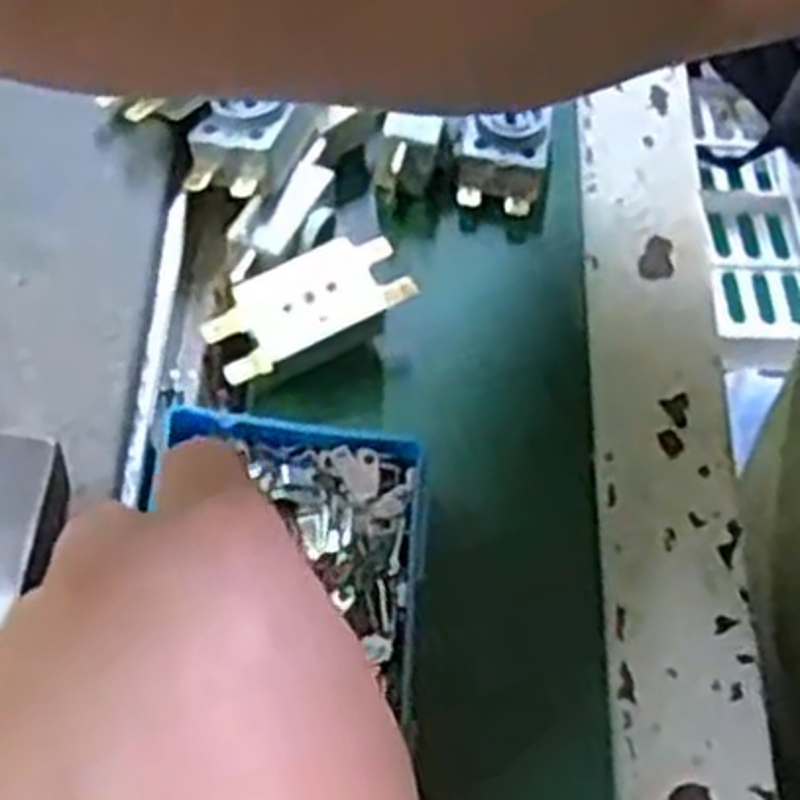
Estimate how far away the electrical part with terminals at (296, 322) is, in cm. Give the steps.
Edges: (219, 373), (415, 281)
Real size ≈ 6.2 cm
Size in pixels = sqrt((415 - 219)^2 + (373 - 281)^2) = 217 px
Focal length ≈ 1290 px
Distance = focal length * real size / size in pixels = 1290 * 6.2 / 217 = 36.9 cm
